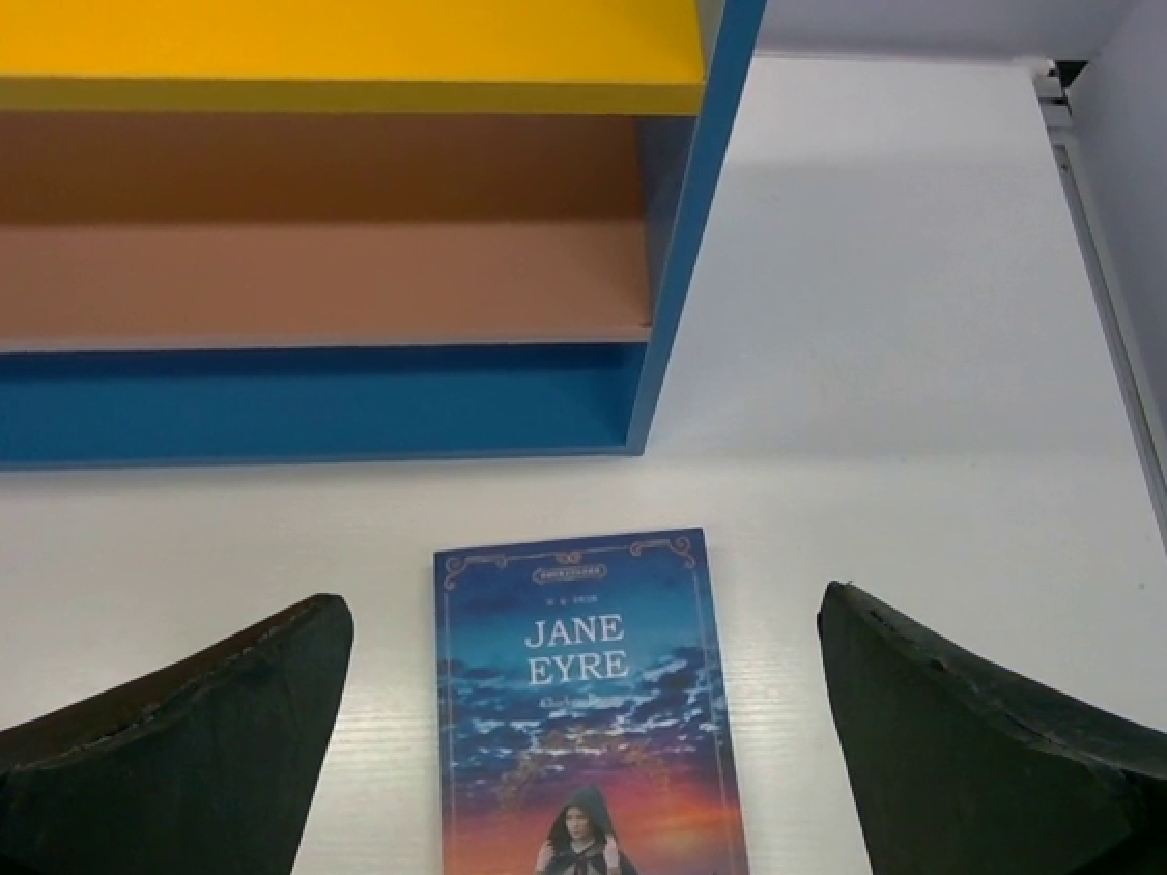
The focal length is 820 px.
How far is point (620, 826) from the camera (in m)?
0.389
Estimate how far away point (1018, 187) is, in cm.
57.8
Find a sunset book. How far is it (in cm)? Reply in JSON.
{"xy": [591, 803], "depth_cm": 39.2}
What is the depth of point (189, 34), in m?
0.228
